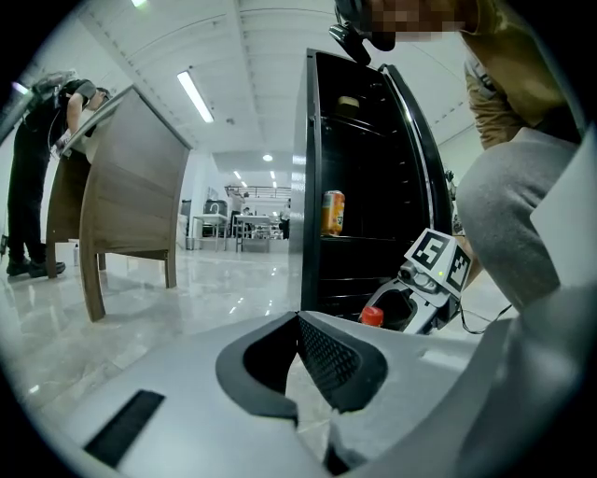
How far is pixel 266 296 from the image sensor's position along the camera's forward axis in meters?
0.618

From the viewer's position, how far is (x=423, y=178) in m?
0.314

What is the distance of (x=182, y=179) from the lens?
0.590 m

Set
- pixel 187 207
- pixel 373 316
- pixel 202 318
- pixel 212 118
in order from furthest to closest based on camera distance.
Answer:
pixel 187 207
pixel 212 118
pixel 202 318
pixel 373 316

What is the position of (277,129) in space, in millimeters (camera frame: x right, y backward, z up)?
(-438, -2752, 2520)

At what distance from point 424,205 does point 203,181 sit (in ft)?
13.649

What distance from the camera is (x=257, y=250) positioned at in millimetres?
3043

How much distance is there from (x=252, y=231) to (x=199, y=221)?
1.364 metres

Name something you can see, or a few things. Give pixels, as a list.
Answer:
- standing person (33, 168)
- wooden cabinet (122, 186)

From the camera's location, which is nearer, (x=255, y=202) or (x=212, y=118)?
(x=212, y=118)

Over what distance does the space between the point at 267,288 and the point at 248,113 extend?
3.359 meters

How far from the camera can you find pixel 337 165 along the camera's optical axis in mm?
539

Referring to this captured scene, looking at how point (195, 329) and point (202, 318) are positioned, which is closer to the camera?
point (195, 329)

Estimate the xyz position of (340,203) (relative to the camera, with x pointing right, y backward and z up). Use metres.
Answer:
(0.107, -0.334, 0.086)

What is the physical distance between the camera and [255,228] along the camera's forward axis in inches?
127.71

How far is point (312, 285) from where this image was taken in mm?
258

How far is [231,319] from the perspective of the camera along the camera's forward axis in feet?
1.262

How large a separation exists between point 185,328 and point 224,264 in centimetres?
116.4
